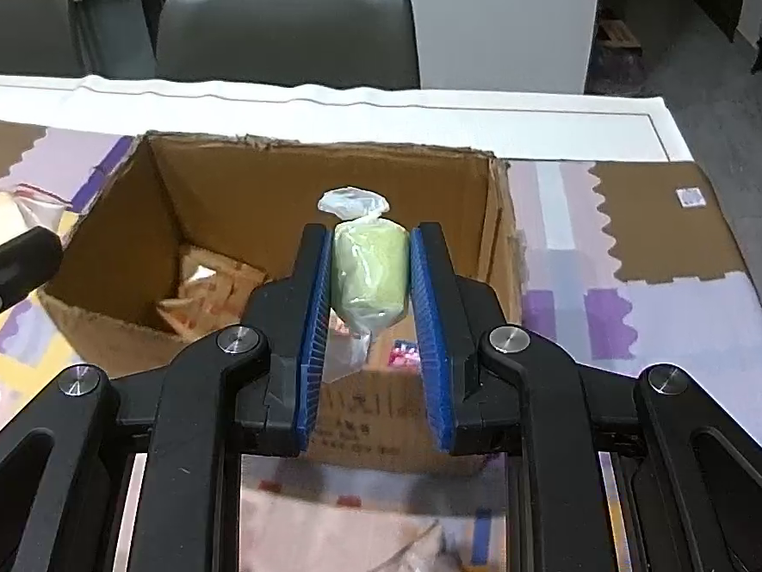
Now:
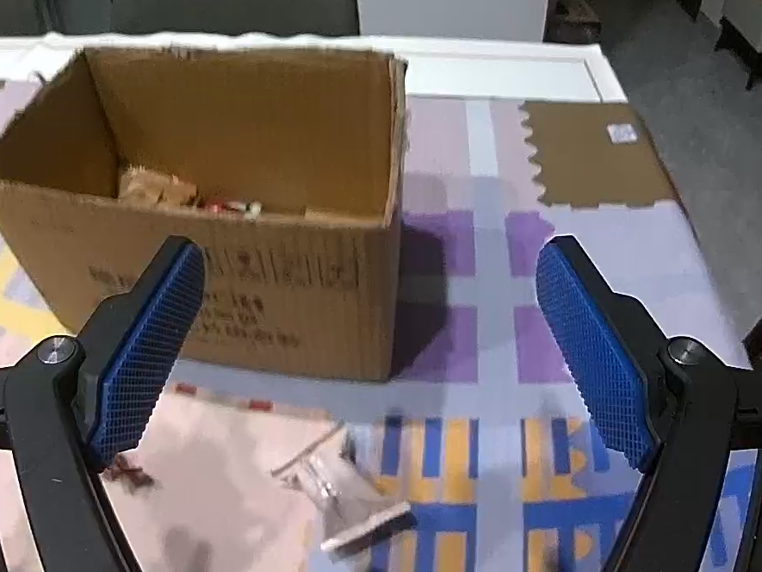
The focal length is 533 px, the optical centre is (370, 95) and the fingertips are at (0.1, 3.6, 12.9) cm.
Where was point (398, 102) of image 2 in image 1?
[495, 200]
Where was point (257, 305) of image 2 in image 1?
[362, 428]
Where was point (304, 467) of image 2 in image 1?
[401, 566]
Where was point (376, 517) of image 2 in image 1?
out of view
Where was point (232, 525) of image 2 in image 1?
out of view
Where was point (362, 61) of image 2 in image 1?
[459, 159]
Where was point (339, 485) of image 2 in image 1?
out of view
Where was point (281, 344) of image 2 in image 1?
[379, 453]
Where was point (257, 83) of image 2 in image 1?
[343, 175]
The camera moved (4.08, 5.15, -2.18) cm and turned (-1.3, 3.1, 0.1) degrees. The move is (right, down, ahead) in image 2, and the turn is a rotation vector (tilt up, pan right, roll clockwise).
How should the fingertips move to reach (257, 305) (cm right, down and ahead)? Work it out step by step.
Same point in image 1: (362, 428)
Lens distortion: too large to triangulate
Depth by eye ≈ 24.6 cm
Right of the camera ≈ -5.6 cm
Down from the camera ≈ 10.4 cm
From the fingertips = (right, down, depth) - fingertips = (-5.6, 10.4, 24.6) - (0.1, 3.6, 12.9) = (-5.7, 6.8, 11.7) cm
Would closing now pinch that exact spot? no
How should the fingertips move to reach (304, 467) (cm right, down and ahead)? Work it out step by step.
Same point in image 1: (401, 566)
Lens distortion: too large to triangulate
Depth by eye ≈ 22.5 cm
Right of the camera ≈ -3.4 cm
Down from the camera ≈ 19.2 cm
From the fingertips = (right, down, depth) - fingertips = (-3.4, 19.2, 22.5) - (0.1, 3.6, 12.9) = (-3.5, 15.6, 9.6) cm
Would closing now pinch that exact spot? no
